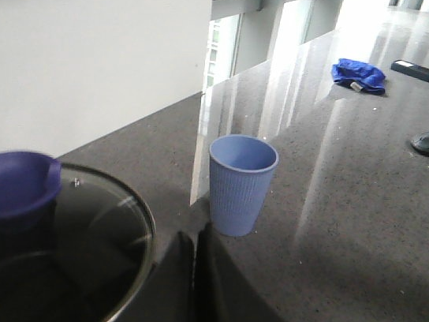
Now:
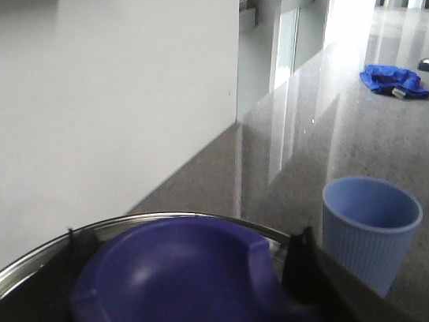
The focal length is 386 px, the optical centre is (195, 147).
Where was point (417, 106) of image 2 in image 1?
[368, 100]
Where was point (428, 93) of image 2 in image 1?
[383, 90]
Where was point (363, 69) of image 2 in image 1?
[337, 62]
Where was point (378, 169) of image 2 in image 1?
[302, 144]
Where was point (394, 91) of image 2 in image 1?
[353, 84]
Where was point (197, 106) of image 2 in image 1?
[159, 70]
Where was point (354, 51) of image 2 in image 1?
[341, 45]
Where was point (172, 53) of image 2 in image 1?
[135, 21]
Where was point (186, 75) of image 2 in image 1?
[149, 42]
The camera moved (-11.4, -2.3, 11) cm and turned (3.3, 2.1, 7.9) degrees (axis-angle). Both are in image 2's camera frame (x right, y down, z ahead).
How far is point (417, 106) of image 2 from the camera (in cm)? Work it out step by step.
Match in image 1: (368, 100)
Lens distortion: small
Without the rotation = (368, 100) rotated by (-3.3, -2.1, -7.9) degrees = (344, 101)
Parallax in x = 344 - 417 = -73 px
Pixels from centre = 344 - 195 = 149 px
Depth = (focal length × move right - pixels from centre × move ahead) / parallax = (386 × (-11.4) - 149 × 11) / (-73) = (-4400.4 - 1639) / (-73) = -6039.4 / (-73) = 82.7 cm
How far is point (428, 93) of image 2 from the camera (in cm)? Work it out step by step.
Match in image 1: (383, 90)
Lens distortion: small
Without the rotation = (383, 90) rotated by (-3.3, -2.1, -7.9) degrees = (357, 90)
Parallax in x = 357 - 428 = -71 px
Pixels from centre = 357 - 195 = 162 px
Depth = (focal length × move right - pixels from centre × move ahead) / parallax = (386 × (-11.4) - 162 × 11) / (-71) = (-4400.4 - 1782) / (-71) = -6182.4 / (-71) = 87.1 cm
